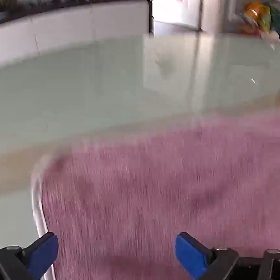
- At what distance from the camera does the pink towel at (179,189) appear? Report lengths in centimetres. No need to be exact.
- about 20 cm
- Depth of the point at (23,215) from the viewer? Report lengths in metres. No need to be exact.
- about 0.18 m
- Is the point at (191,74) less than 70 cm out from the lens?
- yes
